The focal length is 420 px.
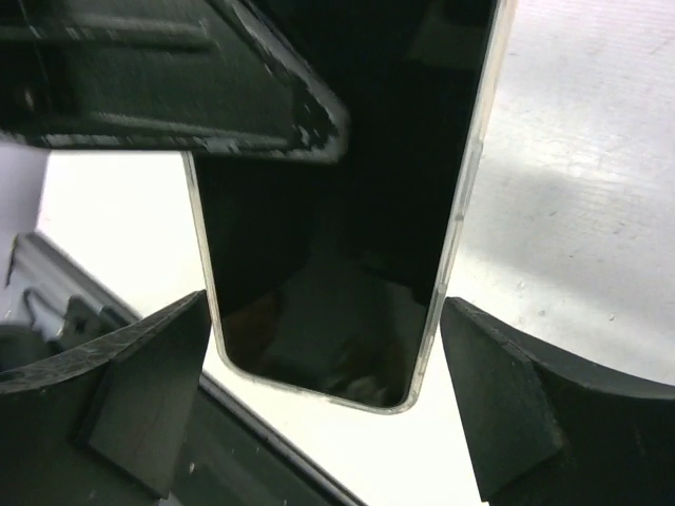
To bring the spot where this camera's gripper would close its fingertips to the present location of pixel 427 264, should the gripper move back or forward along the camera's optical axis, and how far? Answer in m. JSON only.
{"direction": "back", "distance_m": 0.038}

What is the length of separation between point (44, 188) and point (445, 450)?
2.096ft

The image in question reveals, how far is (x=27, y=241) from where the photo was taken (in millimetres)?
635

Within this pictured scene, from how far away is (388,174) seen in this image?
0.100m

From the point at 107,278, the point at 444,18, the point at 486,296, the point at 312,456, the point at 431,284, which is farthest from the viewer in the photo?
the point at 107,278

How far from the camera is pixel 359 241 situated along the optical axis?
0.369 ft

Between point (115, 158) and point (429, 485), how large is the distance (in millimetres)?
493

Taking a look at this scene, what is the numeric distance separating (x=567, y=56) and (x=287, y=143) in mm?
245

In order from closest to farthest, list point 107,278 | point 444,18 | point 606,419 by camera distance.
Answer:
point 606,419, point 444,18, point 107,278

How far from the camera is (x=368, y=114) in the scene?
0.306 feet

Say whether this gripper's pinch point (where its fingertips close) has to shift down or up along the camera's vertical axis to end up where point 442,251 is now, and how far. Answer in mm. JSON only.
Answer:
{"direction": "up", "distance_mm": 19}

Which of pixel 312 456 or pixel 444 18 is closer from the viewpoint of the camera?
pixel 444 18

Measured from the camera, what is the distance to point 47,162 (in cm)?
64.1

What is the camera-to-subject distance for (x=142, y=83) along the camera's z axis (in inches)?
3.62

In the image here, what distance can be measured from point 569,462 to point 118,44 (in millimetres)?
120

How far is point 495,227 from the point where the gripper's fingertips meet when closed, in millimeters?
176

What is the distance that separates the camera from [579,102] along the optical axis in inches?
9.95

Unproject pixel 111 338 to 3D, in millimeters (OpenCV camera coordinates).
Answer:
(-53, 21, 98)

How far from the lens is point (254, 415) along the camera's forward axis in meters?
0.399

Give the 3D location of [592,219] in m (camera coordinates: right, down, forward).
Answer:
(0.156, -0.019, 0.251)

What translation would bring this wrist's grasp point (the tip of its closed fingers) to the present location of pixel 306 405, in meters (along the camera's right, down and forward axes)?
(-0.023, 0.117, 0.217)

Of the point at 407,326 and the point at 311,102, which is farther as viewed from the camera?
the point at 407,326

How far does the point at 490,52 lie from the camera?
0.271 feet

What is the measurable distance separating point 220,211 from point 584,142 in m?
0.235

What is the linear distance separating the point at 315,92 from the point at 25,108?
0.219ft

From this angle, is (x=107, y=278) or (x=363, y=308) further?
(x=107, y=278)

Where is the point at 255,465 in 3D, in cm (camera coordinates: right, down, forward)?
(-7.7, 20.7, 39.9)
